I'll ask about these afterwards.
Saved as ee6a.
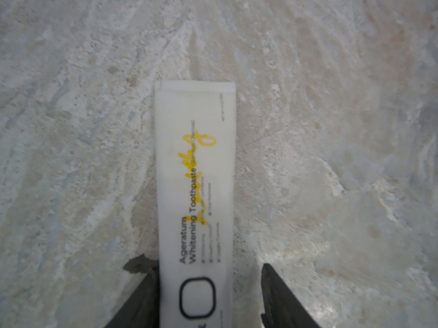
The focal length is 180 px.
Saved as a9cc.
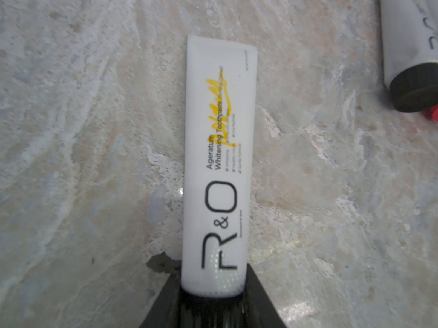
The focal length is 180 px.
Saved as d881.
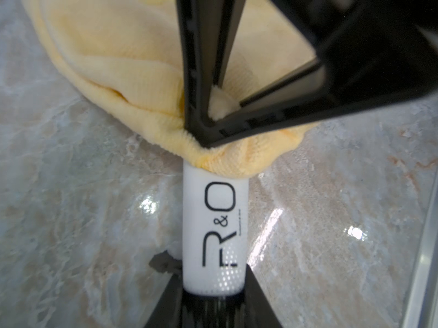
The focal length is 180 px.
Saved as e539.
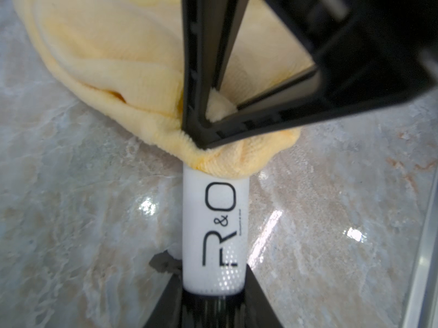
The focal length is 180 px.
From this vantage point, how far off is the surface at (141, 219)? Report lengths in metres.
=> Relative to the camera, the surface at (141, 219) sits at a depth of 0.100 metres.
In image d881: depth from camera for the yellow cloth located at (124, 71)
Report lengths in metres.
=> The yellow cloth located at (124, 71) is at a depth of 0.086 metres.
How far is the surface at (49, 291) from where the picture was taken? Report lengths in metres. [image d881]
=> In camera coordinates, the surface at (49, 291) has a depth of 0.084 metres.
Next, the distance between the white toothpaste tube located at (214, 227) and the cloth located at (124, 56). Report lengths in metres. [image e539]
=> Going straight from the white toothpaste tube located at (214, 227) to the cloth located at (124, 56) covers 0.094 metres.
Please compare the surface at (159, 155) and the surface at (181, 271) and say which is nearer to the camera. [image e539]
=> The surface at (159, 155) and the surface at (181, 271) differ in depth, and the closer of them is the surface at (181, 271).
